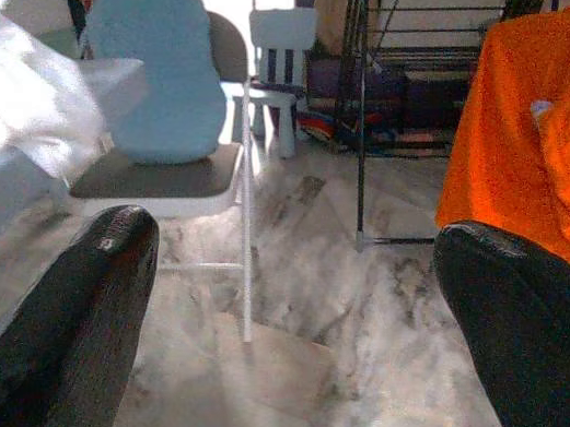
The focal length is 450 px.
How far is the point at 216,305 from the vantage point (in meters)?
1.23

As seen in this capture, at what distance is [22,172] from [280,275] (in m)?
1.06

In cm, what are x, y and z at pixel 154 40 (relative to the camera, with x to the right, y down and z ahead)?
(-30.1, -40.0, 101.5)

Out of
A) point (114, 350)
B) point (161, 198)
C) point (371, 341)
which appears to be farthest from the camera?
point (371, 341)

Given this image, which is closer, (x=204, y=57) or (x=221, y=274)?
(x=204, y=57)

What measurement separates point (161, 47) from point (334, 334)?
0.82 metres

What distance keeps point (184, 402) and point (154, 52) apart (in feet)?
2.60

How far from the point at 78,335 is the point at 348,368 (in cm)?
107.0

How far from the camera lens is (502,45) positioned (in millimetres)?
933

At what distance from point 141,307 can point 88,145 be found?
32.4 cm

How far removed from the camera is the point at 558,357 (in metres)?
0.07

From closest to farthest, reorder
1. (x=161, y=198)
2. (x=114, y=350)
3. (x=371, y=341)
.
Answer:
(x=114, y=350) < (x=161, y=198) < (x=371, y=341)

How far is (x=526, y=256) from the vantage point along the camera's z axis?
0.08 m

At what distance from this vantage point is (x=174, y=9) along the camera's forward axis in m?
1.02

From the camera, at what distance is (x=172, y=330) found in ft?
3.77

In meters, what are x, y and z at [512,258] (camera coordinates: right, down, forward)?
(0.040, 0.008, 0.079)

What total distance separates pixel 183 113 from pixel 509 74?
28.10 inches

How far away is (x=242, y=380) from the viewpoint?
1020 millimetres

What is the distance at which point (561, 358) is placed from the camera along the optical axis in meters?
0.07

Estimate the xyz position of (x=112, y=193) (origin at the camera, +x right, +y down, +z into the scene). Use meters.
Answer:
(-0.365, -0.041, 0.929)

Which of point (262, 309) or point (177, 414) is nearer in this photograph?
point (177, 414)

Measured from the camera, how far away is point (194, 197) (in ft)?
3.02
